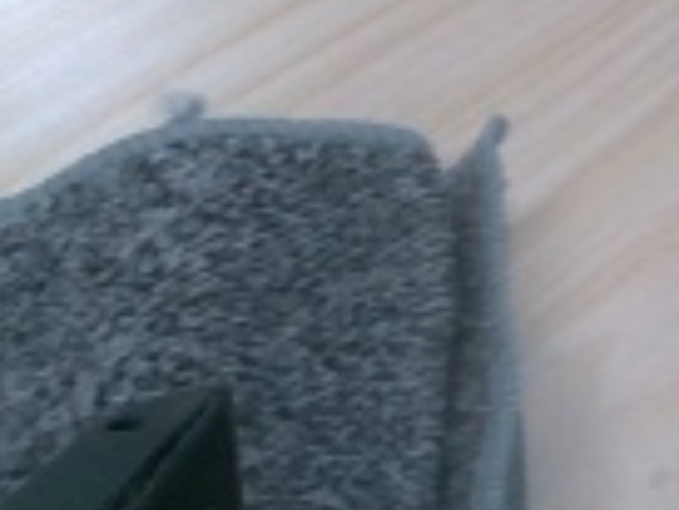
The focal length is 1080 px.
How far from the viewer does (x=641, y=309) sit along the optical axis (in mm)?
209

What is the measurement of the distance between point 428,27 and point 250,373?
0.421 feet

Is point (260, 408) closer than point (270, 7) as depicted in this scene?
Yes

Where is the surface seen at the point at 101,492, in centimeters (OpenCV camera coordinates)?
(-1.7, 1.7, 8.0)

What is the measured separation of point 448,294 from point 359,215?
0.065 ft

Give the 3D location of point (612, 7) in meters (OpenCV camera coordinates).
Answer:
(0.067, -0.060, 0.262)

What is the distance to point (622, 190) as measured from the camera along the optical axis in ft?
0.75

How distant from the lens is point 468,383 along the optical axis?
0.552 feet

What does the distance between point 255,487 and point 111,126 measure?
11.7 centimetres

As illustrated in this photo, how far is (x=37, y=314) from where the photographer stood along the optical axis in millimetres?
174

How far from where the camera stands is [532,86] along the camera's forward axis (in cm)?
24.7

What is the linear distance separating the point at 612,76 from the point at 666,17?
0.085 ft

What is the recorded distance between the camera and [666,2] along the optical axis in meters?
0.26

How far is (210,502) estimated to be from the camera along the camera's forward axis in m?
0.09

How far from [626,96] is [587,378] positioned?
76 mm

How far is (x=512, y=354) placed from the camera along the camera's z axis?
0.17 m

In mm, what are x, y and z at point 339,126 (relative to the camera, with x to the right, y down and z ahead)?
(1, -21, 188)

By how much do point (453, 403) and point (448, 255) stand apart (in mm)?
26

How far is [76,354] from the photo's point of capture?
0.520 feet
